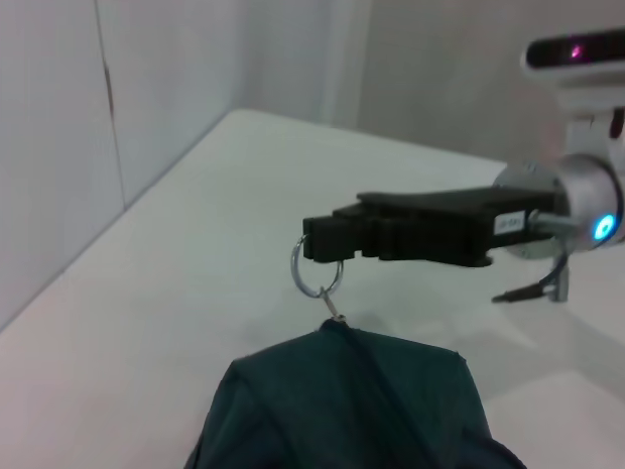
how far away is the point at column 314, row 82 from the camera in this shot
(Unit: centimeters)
107.0cm
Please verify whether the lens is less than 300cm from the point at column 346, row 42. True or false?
true
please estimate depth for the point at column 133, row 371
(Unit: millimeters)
458mm
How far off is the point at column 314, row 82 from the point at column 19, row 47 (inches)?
27.8in
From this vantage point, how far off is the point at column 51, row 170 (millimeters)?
474mm
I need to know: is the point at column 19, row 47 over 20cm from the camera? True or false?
true
